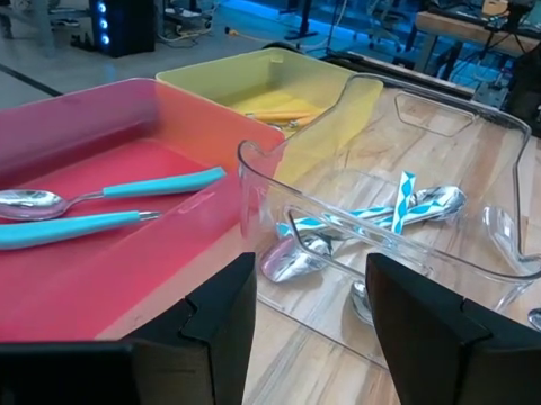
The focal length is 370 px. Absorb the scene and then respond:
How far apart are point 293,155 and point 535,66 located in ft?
1.63

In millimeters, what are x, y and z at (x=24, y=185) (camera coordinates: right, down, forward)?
(-211, -15, 316)

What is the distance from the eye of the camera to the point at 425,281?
8.3cm

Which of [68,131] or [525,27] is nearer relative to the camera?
[68,131]

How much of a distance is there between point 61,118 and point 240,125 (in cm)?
16.1

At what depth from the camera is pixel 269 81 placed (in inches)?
22.62

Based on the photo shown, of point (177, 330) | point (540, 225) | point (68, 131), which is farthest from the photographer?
point (540, 225)

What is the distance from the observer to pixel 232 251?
0.946 ft

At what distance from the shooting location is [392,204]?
373mm

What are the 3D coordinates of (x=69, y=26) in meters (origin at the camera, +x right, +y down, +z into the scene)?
(-1.617, -1.419, 2.960)

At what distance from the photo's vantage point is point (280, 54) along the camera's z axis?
56.2 cm

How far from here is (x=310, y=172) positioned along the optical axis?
0.40m

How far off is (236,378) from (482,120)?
2.225 ft

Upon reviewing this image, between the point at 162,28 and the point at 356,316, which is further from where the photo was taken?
the point at 162,28

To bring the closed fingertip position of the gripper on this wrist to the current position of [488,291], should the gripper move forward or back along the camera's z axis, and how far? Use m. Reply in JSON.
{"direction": "forward", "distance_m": 0.055}

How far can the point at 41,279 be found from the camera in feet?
0.79

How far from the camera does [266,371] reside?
8.35 inches

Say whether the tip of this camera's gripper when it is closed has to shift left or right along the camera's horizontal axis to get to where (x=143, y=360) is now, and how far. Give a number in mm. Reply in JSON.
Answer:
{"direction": "left", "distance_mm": 26}

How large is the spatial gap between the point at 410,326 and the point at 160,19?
3.70 metres

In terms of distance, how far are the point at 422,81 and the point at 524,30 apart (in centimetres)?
143.9

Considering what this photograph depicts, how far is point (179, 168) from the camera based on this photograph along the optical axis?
1.213ft

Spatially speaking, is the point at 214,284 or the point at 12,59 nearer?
the point at 214,284

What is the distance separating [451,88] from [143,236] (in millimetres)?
708

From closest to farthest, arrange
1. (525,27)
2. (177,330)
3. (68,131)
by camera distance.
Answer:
(177,330)
(68,131)
(525,27)

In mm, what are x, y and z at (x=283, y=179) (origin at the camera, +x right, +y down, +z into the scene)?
(13, -22, 351)

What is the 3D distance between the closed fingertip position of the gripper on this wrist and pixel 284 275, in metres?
0.16

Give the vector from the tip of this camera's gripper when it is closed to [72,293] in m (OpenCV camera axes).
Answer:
(-0.110, 0.025, 0.072)
